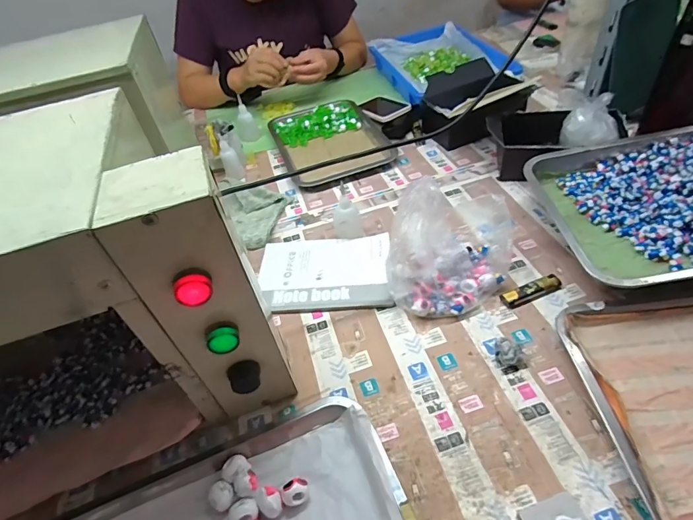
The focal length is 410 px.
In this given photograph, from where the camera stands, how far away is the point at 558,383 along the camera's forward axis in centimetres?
44.6

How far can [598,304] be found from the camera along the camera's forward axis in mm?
481

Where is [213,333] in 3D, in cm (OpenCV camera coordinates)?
(-11.4, 6.3, 35.3)

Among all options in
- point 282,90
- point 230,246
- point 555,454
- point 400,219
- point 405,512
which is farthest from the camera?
point 282,90

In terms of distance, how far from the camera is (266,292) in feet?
1.891

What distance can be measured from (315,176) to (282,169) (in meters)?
0.098

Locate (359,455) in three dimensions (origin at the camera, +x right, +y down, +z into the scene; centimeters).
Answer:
(1.3, 19.2, 40.5)

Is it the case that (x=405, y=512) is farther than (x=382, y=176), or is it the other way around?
(x=382, y=176)

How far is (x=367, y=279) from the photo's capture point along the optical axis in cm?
57.0

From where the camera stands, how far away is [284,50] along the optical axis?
1.031 m

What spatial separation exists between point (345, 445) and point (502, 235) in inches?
12.89

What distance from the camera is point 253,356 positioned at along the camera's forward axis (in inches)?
16.20

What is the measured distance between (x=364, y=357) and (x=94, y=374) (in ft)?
1.078

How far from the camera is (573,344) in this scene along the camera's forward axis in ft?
1.473

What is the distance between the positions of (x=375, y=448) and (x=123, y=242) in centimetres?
28.7

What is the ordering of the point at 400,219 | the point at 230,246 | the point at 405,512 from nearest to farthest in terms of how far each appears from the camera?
the point at 230,246 < the point at 405,512 < the point at 400,219

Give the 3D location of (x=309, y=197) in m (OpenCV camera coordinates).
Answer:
(-0.066, -0.112, 0.738)

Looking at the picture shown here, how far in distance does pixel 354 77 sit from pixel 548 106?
1.633 ft

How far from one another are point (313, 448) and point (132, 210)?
0.287 m

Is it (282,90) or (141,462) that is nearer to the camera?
(141,462)

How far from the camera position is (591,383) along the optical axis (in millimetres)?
419

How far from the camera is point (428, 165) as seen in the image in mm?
763

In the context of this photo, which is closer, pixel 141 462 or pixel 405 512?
pixel 405 512
